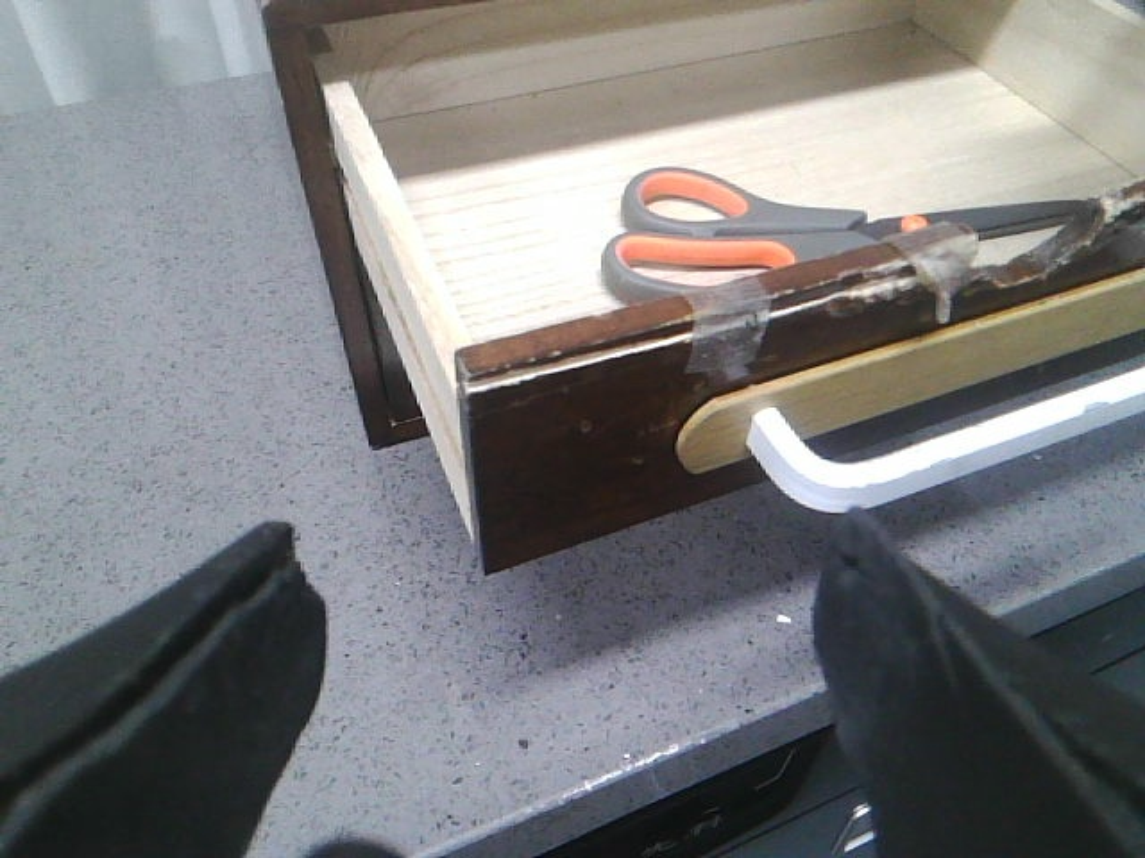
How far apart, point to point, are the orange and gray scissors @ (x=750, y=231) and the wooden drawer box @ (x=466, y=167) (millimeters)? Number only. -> 122
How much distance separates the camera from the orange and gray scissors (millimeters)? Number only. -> 323
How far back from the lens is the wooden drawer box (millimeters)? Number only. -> 363
